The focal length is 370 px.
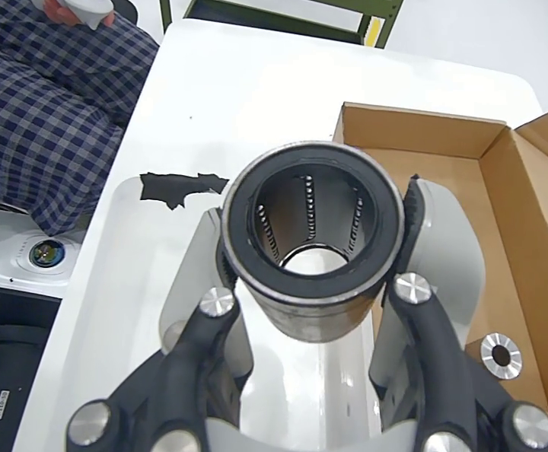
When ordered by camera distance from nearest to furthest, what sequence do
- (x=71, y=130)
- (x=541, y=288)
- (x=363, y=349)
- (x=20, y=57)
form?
(x=363, y=349) < (x=541, y=288) < (x=71, y=130) < (x=20, y=57)

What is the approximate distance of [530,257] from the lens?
34.9 centimetres

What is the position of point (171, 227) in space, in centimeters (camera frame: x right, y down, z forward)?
(-9.5, 0.1, 35.1)

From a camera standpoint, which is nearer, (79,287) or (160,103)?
(79,287)

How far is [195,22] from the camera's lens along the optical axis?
544 millimetres

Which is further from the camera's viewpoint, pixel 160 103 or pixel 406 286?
pixel 160 103

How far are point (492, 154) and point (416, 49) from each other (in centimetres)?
133.4

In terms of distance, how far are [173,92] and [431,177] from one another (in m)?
0.344

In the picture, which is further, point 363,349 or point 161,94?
point 161,94

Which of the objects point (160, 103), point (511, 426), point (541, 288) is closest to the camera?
point (511, 426)

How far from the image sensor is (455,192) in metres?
0.422

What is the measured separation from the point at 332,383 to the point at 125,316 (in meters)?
0.189

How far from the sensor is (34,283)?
0.573 m

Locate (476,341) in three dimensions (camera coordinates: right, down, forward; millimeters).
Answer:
(183, 107, 313)

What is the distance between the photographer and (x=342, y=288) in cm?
9.9

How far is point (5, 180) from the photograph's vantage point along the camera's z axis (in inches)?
21.03

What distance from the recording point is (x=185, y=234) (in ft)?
1.183

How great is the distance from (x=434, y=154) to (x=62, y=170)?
49.4 centimetres

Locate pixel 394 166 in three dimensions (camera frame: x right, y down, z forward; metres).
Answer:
(0.145, -0.074, 0.434)

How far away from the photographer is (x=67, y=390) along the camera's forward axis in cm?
31.2

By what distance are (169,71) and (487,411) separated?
20.52 inches

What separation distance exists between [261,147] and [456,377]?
1.311ft

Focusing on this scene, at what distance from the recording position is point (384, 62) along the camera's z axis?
533mm
